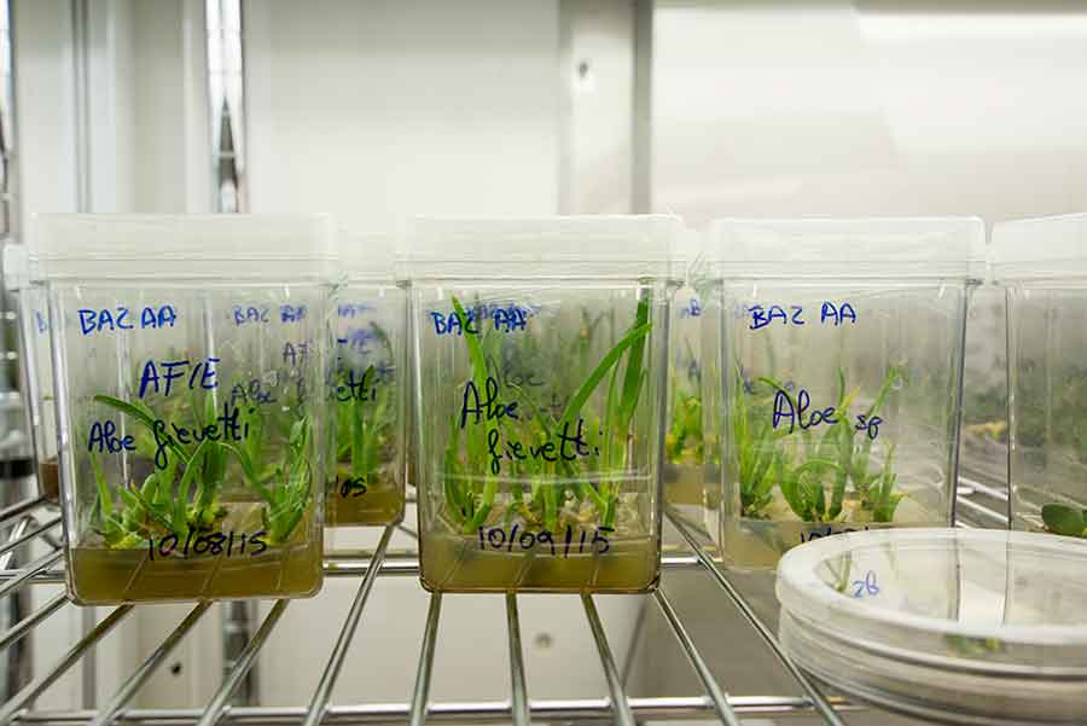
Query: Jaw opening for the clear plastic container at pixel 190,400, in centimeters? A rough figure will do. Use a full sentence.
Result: For the clear plastic container at pixel 190,400, the width is 7 centimeters.
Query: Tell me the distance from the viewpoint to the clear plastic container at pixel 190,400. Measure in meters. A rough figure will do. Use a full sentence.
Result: From the viewpoint of this photo, the clear plastic container at pixel 190,400 is 0.38 meters away.
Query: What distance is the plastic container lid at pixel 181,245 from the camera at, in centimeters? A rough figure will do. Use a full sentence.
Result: Relative to the camera, the plastic container lid at pixel 181,245 sits at a depth of 38 centimeters.
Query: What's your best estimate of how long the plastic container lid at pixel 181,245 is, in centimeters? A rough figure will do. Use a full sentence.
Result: The physical length of the plastic container lid at pixel 181,245 comes to roughly 8 centimeters.
